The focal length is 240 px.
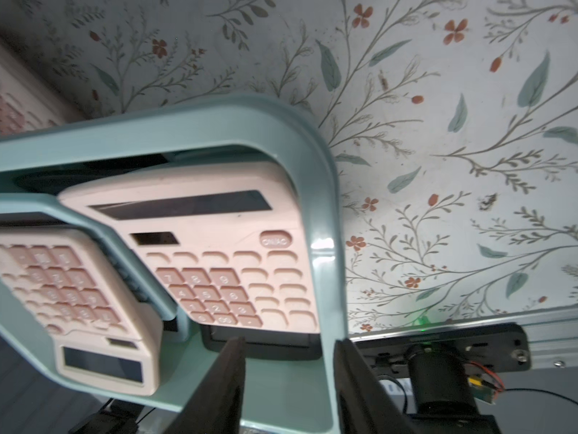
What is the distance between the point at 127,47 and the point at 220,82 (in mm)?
92

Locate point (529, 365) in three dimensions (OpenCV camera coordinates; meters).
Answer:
(0.284, 0.163, 0.286)

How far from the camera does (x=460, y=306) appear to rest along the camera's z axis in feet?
0.91

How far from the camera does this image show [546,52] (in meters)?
0.16

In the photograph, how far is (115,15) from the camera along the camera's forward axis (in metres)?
0.21

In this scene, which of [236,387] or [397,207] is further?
[397,207]

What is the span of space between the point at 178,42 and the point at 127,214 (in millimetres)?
163

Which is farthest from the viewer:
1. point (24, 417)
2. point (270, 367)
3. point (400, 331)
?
point (24, 417)

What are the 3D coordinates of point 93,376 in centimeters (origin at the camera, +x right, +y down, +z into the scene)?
(-18.1, 13.8, 22.9)

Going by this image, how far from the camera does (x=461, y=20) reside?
0.17 metres

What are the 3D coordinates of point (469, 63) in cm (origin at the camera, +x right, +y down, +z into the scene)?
(13.3, -10.6, 17.6)

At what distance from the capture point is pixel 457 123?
0.642ft

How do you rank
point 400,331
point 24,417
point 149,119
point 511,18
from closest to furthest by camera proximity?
point 149,119 < point 511,18 < point 400,331 < point 24,417

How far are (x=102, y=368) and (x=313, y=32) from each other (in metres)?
0.33

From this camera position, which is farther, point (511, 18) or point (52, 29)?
point (52, 29)

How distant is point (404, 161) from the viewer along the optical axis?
0.22 meters

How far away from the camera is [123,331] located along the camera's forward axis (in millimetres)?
193

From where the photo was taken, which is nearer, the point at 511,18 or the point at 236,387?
the point at 236,387

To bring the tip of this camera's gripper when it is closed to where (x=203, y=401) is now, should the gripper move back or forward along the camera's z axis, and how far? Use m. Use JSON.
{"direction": "back", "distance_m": 0.031}

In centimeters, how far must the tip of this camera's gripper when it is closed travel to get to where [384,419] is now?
4.4

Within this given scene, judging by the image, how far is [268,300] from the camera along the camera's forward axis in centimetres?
16.6

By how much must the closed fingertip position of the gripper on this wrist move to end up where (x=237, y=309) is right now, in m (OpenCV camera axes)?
(-0.039, 0.014, 0.084)

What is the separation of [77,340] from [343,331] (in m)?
0.25

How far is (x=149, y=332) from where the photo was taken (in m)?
0.20

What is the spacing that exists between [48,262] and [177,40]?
0.626 ft

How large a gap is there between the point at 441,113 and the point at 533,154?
3.19 inches

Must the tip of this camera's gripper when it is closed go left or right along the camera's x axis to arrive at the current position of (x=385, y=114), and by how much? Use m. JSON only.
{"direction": "right", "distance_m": 0.081}
